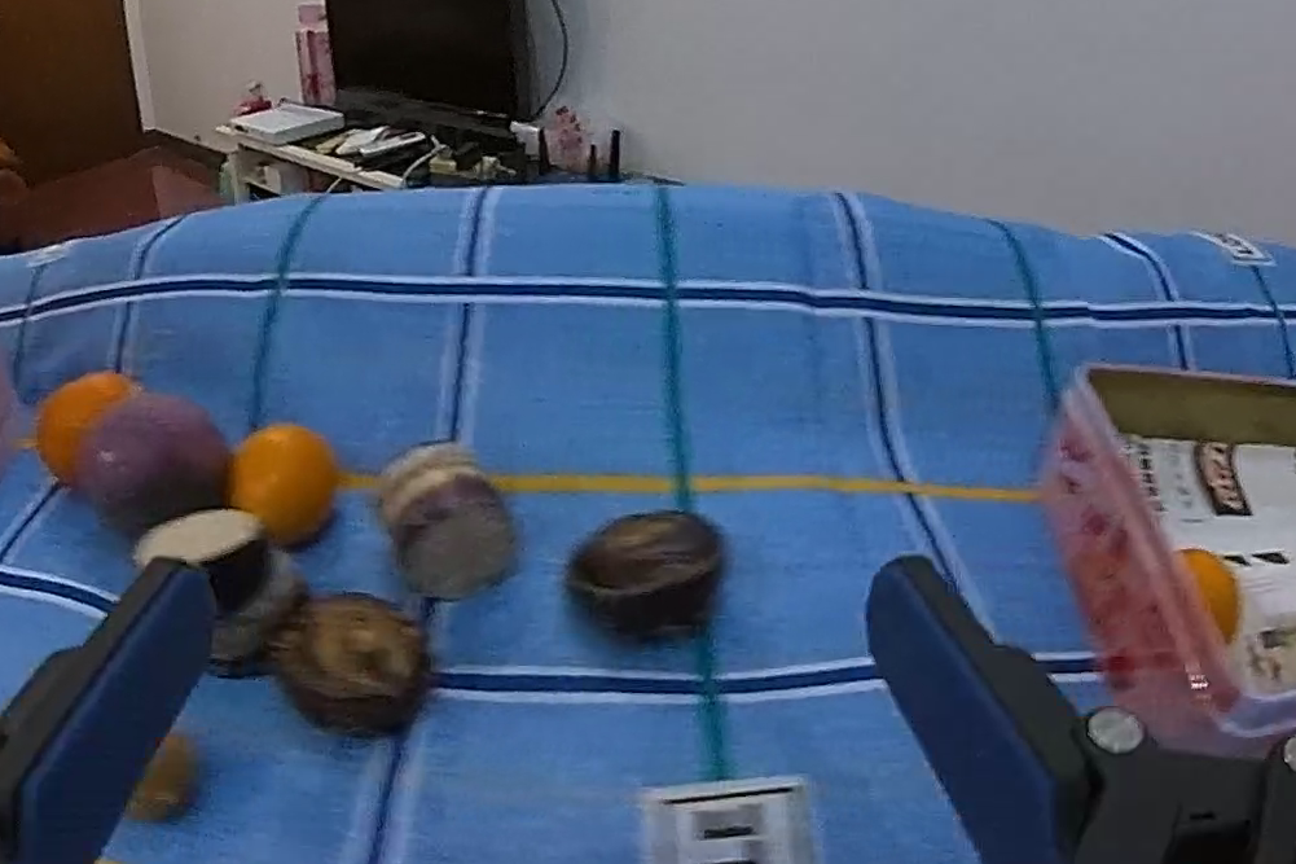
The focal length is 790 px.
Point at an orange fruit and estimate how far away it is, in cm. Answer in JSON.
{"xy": [282, 472], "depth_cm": 23.6}
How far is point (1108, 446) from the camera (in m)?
0.19
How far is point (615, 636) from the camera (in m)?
0.21
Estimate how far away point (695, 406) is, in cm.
27.9
